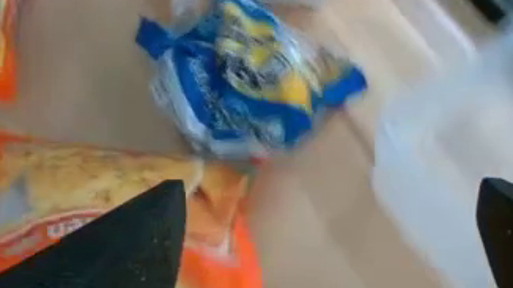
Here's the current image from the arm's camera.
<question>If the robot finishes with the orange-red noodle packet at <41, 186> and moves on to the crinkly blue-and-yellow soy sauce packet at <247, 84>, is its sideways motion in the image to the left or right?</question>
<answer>right</answer>
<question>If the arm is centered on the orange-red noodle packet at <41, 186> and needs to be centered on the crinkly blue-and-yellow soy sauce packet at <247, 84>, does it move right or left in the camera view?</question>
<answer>right</answer>
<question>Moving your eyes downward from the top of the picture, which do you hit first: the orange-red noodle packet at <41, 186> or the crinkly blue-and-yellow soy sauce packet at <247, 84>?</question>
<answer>the crinkly blue-and-yellow soy sauce packet</answer>
